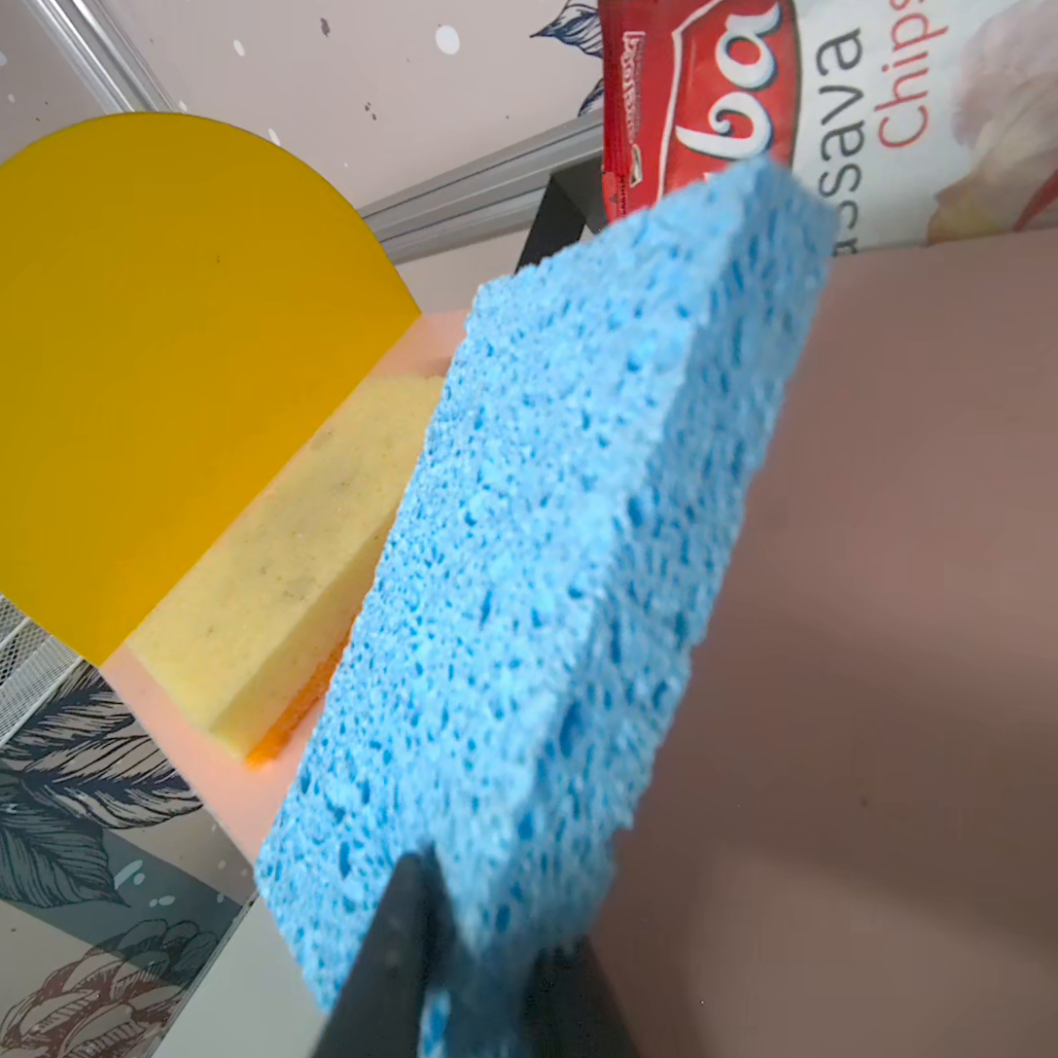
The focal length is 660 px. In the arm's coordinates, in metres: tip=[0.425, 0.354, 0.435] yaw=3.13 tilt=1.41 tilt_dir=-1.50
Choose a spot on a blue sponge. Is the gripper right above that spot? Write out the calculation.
Blue sponge: at (512, 672)
Going straight down, the gripper lands at: (475, 887)
Gap right in the image ≈ 0.020 m
Gap up in the image ≈ 0.007 m
Image right, in the arm's axes = (cos(yaw), sin(yaw)) = (cos(3.13), sin(3.13)) = (-1.000, 0.012)
Image up, in the arm's axes = (-sin(yaw), cos(yaw)) = (-0.012, -1.000)
Move = gap right × image right + gap up × image up = 0.020 × (-1.000, 0.012) + 0.007 × (-0.012, -1.000) = (-0.020, -0.007) m
New position = tip + move = (0.425, 0.354) + (-0.020, -0.007) = (0.405, 0.347) m
Length of the move = √((-0.020)² + (-0.007)²) = 0.021 m
Lined up (within 0.02 m)? 0.021 ≥ 0.02, so no
